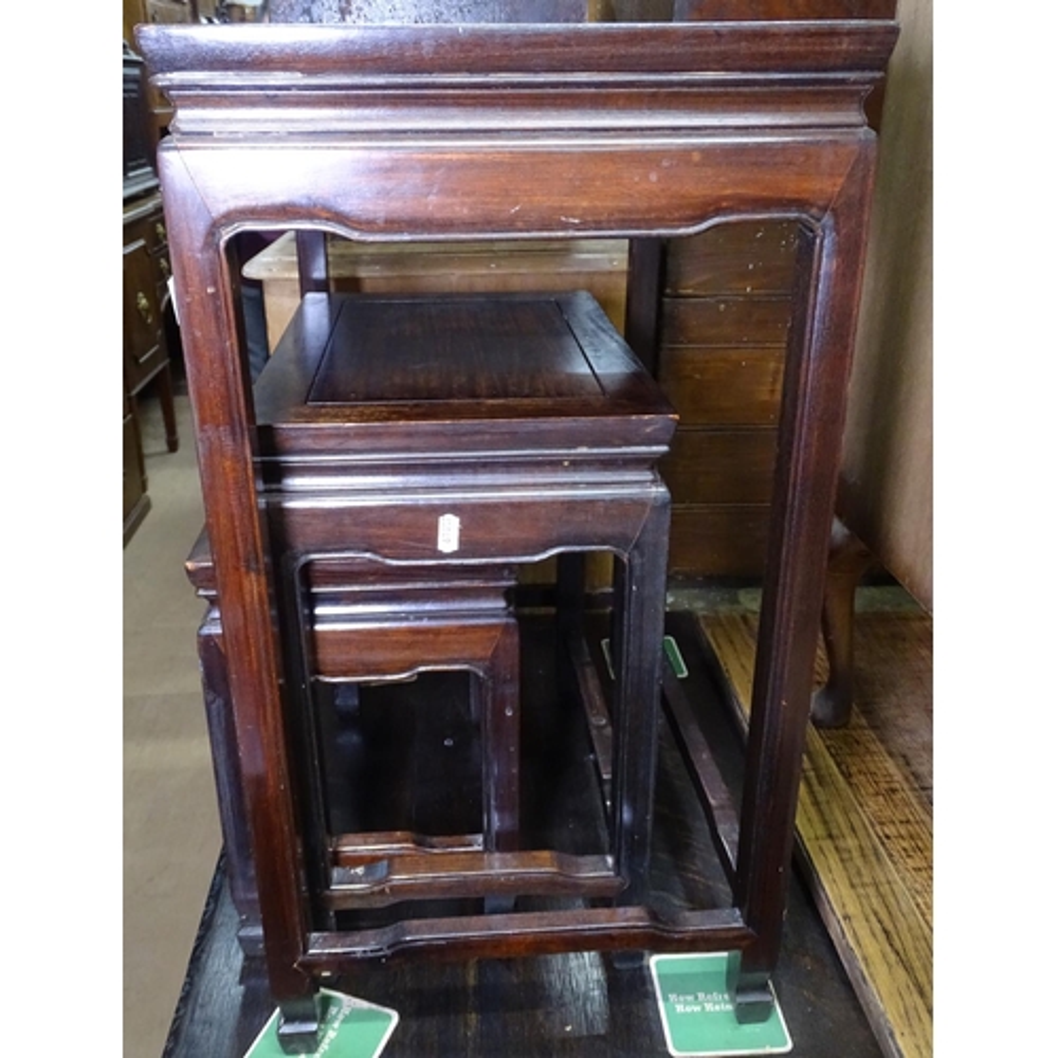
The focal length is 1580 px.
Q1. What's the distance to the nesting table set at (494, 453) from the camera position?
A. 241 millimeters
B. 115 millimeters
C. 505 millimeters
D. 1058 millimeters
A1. D

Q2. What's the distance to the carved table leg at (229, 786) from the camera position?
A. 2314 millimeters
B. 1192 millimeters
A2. B

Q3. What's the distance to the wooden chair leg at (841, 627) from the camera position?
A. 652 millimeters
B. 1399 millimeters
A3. B

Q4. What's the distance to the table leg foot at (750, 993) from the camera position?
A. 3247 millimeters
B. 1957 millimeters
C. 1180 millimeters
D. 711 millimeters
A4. C

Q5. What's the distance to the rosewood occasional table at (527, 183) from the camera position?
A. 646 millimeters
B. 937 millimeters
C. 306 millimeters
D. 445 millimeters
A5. B

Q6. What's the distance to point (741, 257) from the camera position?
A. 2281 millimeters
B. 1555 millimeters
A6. B

